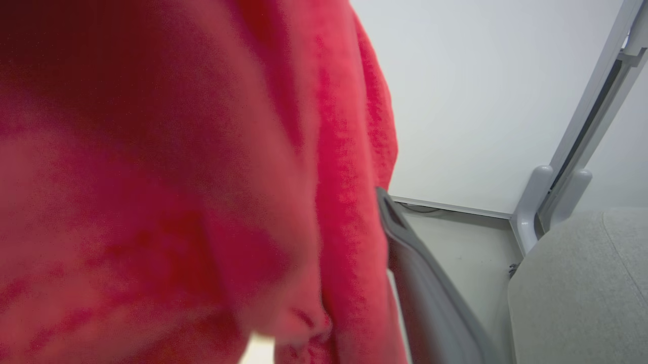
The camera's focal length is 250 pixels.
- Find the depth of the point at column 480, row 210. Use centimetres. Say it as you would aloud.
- Sixty-nine centimetres
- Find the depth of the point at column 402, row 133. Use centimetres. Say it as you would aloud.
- Sixty-three centimetres
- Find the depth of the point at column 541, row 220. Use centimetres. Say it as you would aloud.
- Sixty-three centimetres
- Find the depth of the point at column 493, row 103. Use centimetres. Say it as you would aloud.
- Fifty-three centimetres
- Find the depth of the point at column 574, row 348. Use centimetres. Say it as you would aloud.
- Twenty-five centimetres
